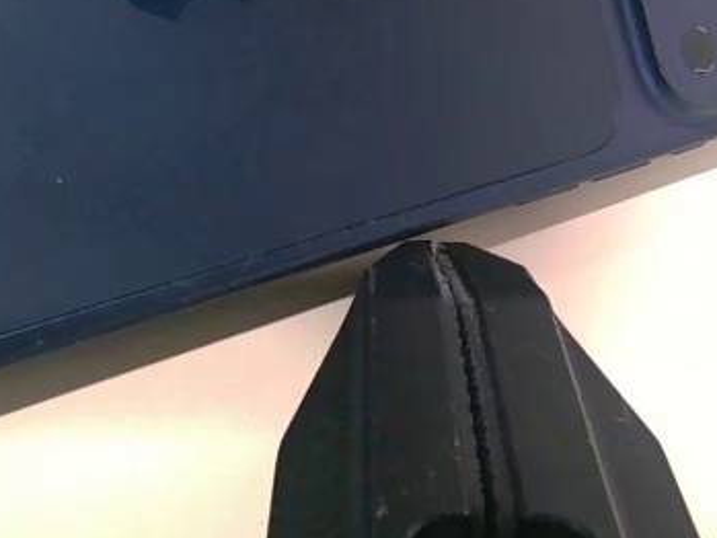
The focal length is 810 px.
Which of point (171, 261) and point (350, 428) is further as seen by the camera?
point (171, 261)

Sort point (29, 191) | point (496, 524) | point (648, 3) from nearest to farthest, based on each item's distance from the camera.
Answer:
1. point (496, 524)
2. point (29, 191)
3. point (648, 3)

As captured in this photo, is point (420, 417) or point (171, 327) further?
point (171, 327)

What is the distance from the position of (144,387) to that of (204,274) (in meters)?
0.02

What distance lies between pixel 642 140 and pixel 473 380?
0.196 ft

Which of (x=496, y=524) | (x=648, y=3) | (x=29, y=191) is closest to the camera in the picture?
(x=496, y=524)

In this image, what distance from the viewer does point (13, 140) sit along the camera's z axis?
7.9cm

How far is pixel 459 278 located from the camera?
0.08 m

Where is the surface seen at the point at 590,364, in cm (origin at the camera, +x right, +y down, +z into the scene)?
(2.0, 0.8, 7.2)

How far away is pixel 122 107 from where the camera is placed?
83 mm

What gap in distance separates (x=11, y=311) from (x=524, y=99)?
2.59 inches

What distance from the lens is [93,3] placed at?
0.08 metres

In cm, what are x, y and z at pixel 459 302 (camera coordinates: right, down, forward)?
(1.0, 0.3, 7.7)

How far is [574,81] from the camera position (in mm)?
108

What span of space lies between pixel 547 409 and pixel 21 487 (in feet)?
0.19

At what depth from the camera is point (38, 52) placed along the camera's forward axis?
0.266ft

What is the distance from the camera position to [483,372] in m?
0.07

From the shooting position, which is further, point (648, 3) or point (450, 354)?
point (648, 3)

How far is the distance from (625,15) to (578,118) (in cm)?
2.0

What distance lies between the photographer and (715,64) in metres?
0.12

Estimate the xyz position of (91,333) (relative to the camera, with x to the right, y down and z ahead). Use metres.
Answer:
(-0.026, 0.006, 0.081)

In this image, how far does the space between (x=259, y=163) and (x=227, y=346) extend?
0.02 m

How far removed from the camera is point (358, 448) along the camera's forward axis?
0.203ft
